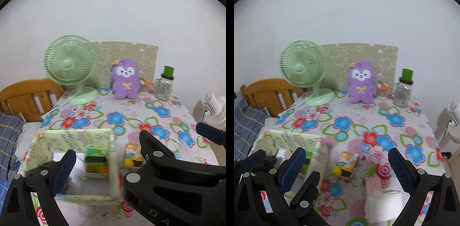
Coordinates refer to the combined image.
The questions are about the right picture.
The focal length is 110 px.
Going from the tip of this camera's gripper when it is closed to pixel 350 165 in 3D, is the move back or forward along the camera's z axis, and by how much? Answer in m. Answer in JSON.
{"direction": "forward", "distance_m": 0.128}

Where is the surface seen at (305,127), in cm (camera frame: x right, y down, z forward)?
(-16.8, 5.9, 41.0)

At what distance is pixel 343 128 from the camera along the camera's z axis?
40.3 cm

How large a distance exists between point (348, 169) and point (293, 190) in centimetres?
16.4

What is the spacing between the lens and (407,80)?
41.8 centimetres

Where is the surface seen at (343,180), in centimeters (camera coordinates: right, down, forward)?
(-0.9, 17.8, 24.4)

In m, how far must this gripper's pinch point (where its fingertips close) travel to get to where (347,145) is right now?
0.219

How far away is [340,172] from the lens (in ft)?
0.787

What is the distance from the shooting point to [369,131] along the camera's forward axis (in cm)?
38.5

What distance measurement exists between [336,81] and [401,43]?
0.447 metres

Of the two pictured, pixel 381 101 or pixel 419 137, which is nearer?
pixel 419 137

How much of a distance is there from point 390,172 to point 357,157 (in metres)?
0.107

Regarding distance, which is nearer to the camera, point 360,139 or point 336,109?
point 360,139

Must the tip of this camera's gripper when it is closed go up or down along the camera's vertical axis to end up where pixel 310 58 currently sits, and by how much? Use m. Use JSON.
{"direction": "up", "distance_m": 0.256}

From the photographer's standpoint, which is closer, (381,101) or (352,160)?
(352,160)

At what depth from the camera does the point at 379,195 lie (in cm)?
19.4

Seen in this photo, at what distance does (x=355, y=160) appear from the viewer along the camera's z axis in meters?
0.267

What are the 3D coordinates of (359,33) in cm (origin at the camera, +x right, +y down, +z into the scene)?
(6.8, -41.7, 44.7)

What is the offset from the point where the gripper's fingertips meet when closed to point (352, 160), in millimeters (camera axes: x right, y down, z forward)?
(15, 83, 140)

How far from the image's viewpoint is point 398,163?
3.21 inches

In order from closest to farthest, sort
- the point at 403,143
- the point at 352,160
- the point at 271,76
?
the point at 352,160, the point at 403,143, the point at 271,76

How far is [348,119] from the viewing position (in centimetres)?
44.1

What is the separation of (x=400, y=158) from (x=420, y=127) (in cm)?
39.9

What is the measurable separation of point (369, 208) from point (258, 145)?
1.121 feet

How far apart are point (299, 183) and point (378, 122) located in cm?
35.7

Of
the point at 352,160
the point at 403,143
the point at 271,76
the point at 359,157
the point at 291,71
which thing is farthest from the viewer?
the point at 271,76

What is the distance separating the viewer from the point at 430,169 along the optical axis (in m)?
0.229
